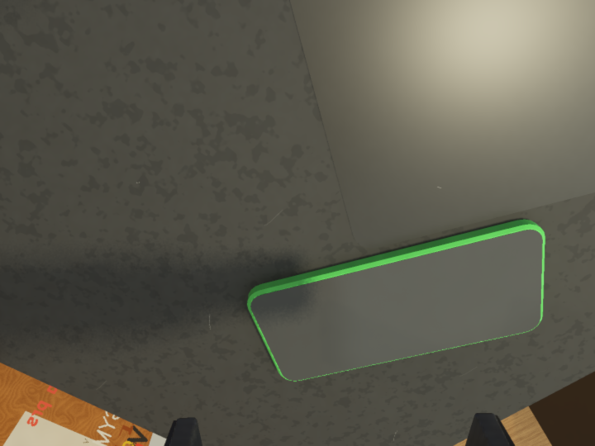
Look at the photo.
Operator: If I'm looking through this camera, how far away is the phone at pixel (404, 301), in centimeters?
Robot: 21.0 cm
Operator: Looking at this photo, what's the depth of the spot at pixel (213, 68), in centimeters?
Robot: 15.7 cm
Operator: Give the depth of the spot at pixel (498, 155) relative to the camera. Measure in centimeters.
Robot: 17.8 cm
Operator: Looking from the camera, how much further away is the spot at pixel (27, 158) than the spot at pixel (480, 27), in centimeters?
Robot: 2.3 cm
